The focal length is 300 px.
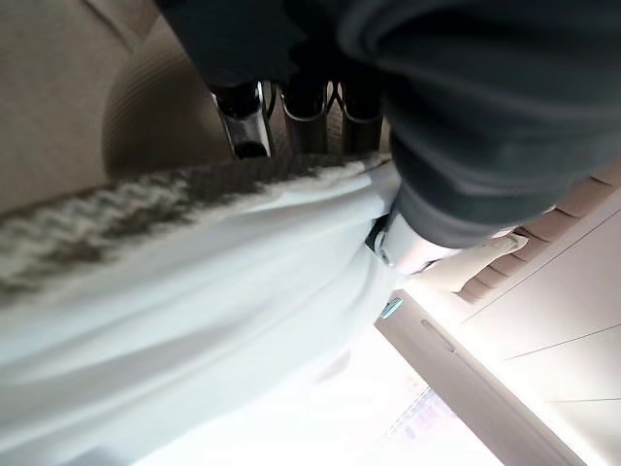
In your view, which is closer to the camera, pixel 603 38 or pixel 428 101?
pixel 603 38

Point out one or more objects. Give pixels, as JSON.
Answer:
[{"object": "white cloth", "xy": [194, 321]}]

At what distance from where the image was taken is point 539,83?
63 mm

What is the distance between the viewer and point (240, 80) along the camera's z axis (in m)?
0.105

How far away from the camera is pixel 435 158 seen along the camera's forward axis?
9.5 centimetres

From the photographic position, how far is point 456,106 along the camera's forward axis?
0.077 m

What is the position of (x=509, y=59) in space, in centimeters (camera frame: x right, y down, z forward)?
(3.9, -3.9, 6.1)

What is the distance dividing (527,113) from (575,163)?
3.0 cm

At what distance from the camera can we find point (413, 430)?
181.4 cm

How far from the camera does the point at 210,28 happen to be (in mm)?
88

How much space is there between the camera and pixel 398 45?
0.072 meters

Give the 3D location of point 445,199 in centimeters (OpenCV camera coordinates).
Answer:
(4.7, -1.9, 11.0)

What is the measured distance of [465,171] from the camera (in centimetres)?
9.4

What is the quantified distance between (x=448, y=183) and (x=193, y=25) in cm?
9.2

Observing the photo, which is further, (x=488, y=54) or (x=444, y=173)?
(x=444, y=173)

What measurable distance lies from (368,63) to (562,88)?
4.8 centimetres

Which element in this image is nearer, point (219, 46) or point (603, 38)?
point (603, 38)
